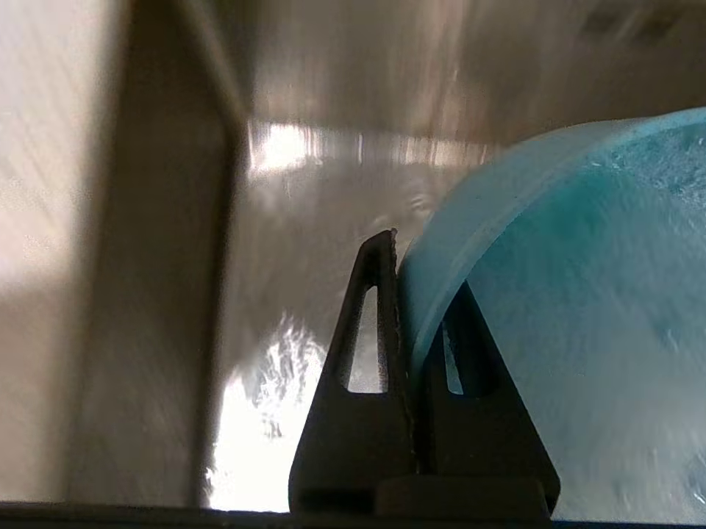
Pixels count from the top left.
Input: Quick one: the surface at (x=698, y=157) nearer the lens than the surface at (x=121, y=334)?
Output: yep
Input: Quick one: the surface at (x=115, y=317) nearer the lens than the surface at (x=248, y=261)?
Output: yep
Input: Quick one: the surface at (x=690, y=458) nearer the lens than the surface at (x=34, y=107)?
Output: yep
Input: how far is the surface at (x=12, y=163) from the surface at (x=115, y=317) in real life
(Unit: m) A rough figure will do. Number only.
Output: 0.07
